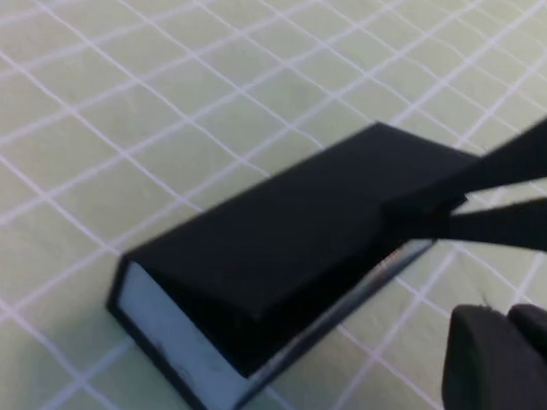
Pixel [522, 365] appears at a camera distance of 86 mm.
From the lens, pixel [122, 320] is about 235 mm away.
Pixel [60, 170] has a depth from the camera of 287 mm.
When pixel [328, 334] and pixel [499, 29] are compared by distance to the camera, the closer is pixel [328, 334].
